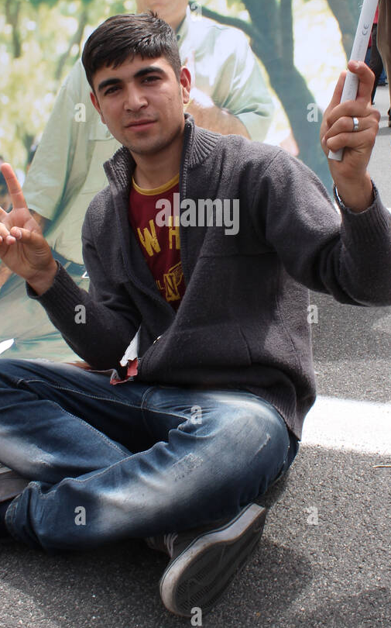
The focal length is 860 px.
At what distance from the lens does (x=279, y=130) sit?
3.90 meters

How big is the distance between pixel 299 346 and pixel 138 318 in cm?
45

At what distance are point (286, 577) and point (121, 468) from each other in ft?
1.39

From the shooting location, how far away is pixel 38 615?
1.80 metres

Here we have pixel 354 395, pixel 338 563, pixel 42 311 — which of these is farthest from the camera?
pixel 42 311

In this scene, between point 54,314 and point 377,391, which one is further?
point 377,391

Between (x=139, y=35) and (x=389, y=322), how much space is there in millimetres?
1795

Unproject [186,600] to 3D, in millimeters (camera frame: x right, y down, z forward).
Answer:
(-16, 555, 1721)

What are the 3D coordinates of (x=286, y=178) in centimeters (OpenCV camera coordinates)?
(21, -30, 191)

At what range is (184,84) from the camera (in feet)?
7.14

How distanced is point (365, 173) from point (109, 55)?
2.43ft

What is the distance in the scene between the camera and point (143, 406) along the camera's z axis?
207cm

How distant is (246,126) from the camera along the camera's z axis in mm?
3927

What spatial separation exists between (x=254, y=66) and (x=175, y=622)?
279 centimetres

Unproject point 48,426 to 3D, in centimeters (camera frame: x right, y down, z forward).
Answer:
(-34, 26, 203)

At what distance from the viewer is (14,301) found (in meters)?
3.61

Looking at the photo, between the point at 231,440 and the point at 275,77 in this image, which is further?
the point at 275,77

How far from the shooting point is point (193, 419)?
1.86 meters

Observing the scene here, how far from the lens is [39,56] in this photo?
13.3 ft

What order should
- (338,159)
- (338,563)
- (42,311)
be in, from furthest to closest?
(42,311)
(338,563)
(338,159)

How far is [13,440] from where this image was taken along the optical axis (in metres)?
2.04

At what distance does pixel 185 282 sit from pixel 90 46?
617 mm

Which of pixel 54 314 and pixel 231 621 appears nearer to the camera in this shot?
pixel 231 621
